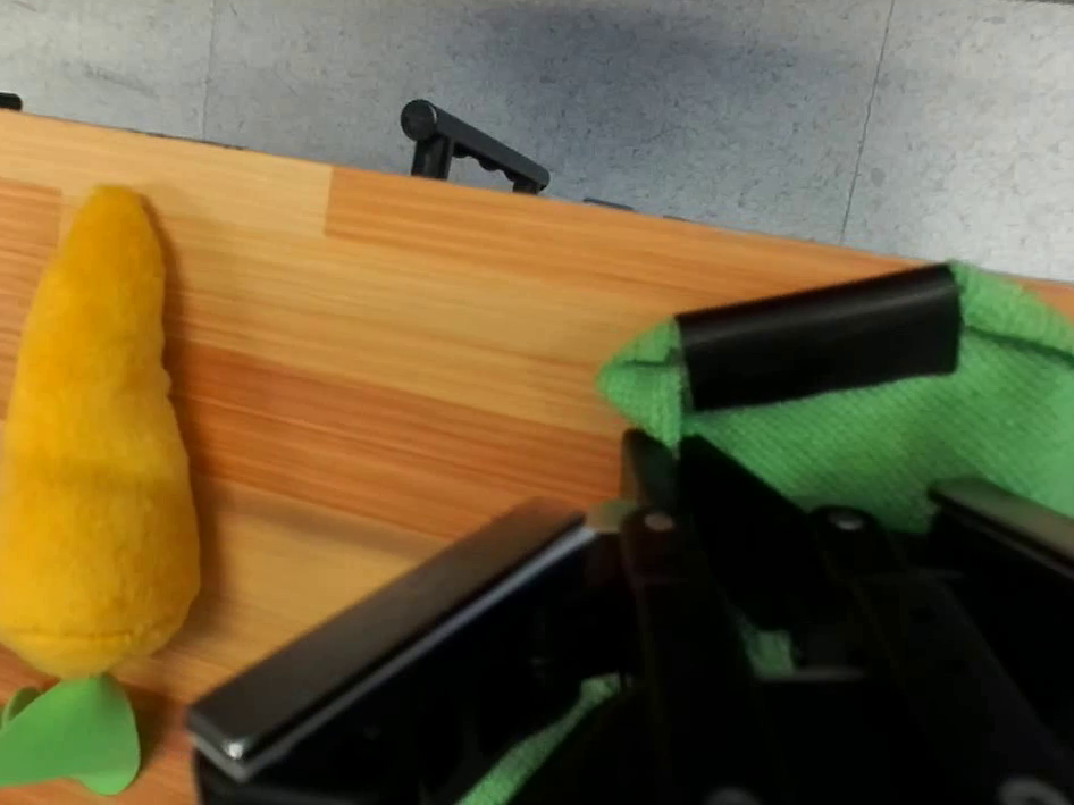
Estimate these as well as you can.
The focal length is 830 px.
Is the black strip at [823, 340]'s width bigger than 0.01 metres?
Yes
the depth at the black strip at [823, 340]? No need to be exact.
16 centimetres
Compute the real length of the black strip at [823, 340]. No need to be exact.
5 centimetres
